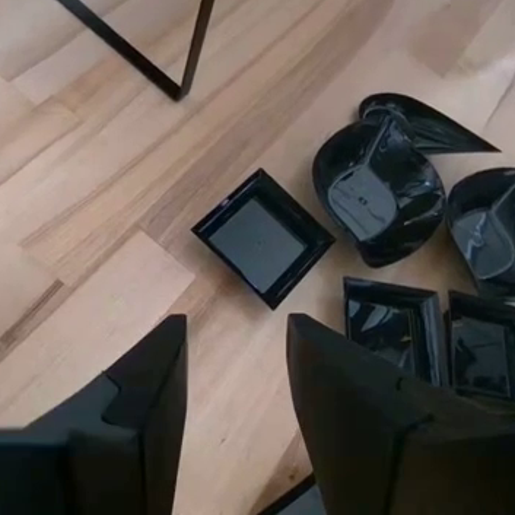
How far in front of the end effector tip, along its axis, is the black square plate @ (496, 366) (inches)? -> about 5.5 in
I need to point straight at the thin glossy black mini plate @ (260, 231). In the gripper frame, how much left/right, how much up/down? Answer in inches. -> right 1.0 in; down 1.0 in
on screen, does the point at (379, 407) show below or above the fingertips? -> below
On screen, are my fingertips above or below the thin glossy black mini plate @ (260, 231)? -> below
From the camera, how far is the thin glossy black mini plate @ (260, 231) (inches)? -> about 10.8 in
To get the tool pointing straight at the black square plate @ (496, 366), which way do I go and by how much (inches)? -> right 6.5 in; down 3.9 in
